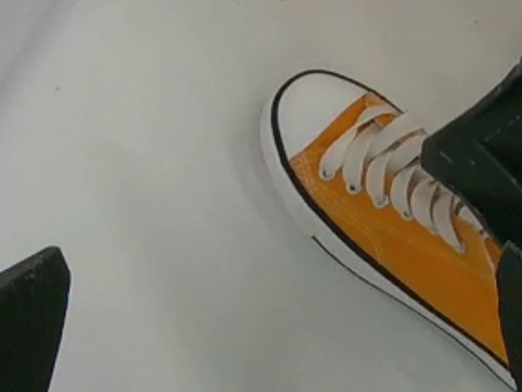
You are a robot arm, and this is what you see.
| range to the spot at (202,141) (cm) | 43.7 |
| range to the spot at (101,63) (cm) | 45.6 |
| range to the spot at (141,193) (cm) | 42.5 |
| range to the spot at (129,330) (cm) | 39.7 |
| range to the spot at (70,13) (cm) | 46.7 |
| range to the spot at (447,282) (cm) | 35.6 |
